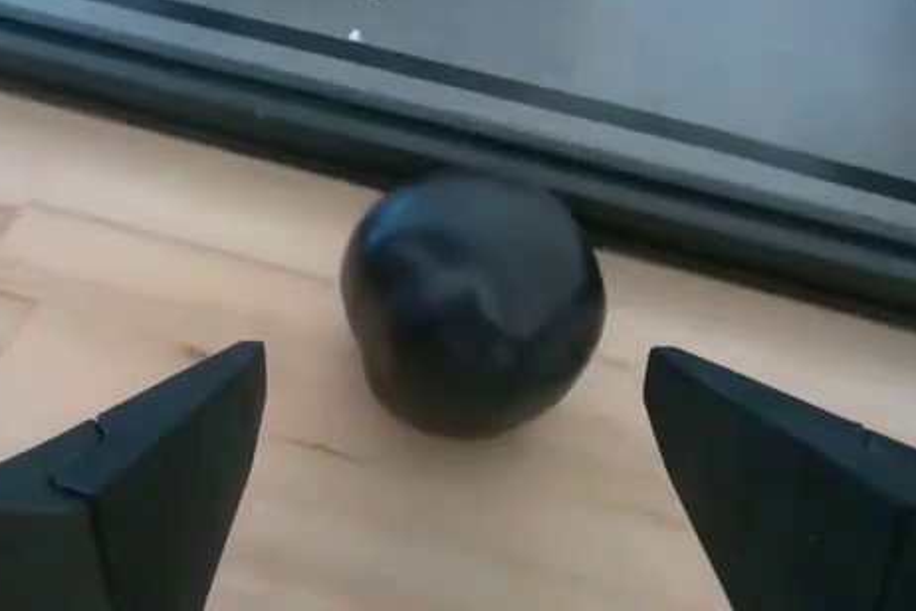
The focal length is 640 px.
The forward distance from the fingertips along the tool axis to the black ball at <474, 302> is 0.6 in.
